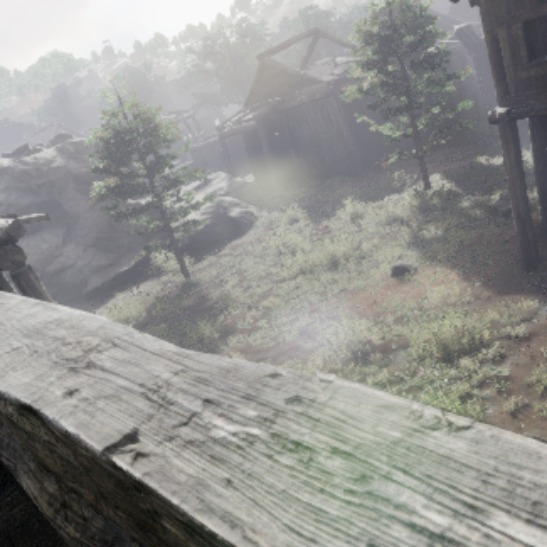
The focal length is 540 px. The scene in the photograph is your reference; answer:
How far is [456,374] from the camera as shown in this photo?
11.1 meters

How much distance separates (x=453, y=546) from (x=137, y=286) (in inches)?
932

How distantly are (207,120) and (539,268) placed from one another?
217ft

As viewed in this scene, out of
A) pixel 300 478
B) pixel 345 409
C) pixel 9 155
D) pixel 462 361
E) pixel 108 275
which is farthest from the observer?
pixel 9 155

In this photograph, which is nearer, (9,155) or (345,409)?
(345,409)

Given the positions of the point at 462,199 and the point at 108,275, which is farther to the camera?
the point at 108,275

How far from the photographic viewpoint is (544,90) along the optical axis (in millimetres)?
11825

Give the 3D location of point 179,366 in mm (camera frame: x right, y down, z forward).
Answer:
(-234, 229, 1375)

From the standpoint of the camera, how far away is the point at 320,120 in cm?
3111

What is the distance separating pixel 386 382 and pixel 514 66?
25.7ft

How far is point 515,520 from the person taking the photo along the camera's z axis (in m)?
0.73

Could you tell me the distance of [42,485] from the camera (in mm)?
1948

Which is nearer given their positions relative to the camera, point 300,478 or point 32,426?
point 300,478

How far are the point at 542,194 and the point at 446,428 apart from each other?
16.3 m

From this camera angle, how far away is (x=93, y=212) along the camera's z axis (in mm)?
26276

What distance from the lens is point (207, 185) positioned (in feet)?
110

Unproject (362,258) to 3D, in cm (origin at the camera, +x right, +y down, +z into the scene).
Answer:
(316, -57, 1876)

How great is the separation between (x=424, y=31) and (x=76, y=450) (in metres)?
23.2

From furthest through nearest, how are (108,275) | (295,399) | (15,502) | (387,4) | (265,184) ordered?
(265,184)
(108,275)
(387,4)
(15,502)
(295,399)

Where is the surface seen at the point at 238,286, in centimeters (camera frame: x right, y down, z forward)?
(-125, 45, 1974)

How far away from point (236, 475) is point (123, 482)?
12.5 inches

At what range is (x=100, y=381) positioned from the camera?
1.43 metres

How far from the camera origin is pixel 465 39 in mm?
26682
